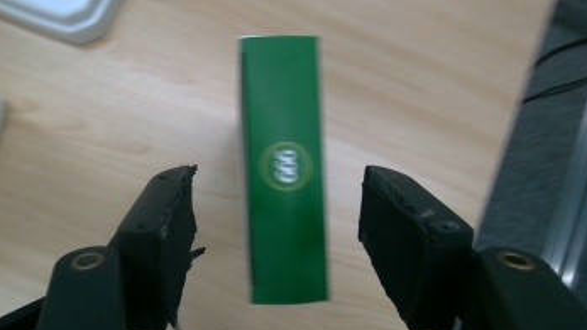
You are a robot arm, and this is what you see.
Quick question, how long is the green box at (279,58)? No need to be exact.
approximately 9 centimetres
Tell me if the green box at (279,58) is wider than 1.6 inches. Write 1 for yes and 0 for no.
0
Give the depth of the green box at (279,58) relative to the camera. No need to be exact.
approximately 13 centimetres
